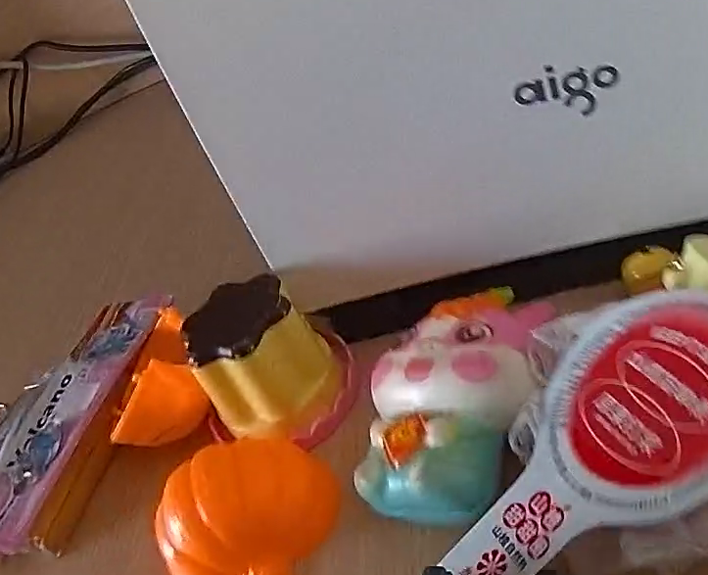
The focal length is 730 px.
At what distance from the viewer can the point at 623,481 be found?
0.456 ft

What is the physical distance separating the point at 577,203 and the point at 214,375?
12.1cm

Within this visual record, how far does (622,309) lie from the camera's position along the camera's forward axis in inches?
6.43

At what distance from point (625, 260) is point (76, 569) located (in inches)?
8.41

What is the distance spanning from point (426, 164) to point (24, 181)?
53.4 centimetres

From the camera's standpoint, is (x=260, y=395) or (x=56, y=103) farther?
(x=56, y=103)

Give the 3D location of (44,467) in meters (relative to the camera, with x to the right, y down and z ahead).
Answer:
(-0.116, 0.060, 0.247)

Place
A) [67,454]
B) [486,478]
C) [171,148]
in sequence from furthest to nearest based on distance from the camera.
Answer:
[171,148] → [67,454] → [486,478]

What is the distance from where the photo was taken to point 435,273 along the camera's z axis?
23.3 centimetres

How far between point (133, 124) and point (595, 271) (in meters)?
0.484

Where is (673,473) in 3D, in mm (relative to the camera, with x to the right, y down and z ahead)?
(66, 37, 137)

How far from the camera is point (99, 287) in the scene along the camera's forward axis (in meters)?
0.395

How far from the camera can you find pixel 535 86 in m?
0.191

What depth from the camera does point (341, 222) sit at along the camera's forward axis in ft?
0.742

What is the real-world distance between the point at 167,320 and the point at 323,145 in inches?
4.19

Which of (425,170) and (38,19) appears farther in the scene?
(38,19)

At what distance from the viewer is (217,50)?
0.638 ft

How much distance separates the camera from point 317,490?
0.670 ft

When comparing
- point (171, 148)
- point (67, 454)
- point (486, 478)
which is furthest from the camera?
point (171, 148)

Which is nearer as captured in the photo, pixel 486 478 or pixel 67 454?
pixel 486 478

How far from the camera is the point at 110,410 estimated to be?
264 millimetres

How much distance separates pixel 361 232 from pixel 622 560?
125 mm

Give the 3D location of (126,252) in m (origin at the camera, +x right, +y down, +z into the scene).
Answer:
(-0.133, -0.024, 0.415)
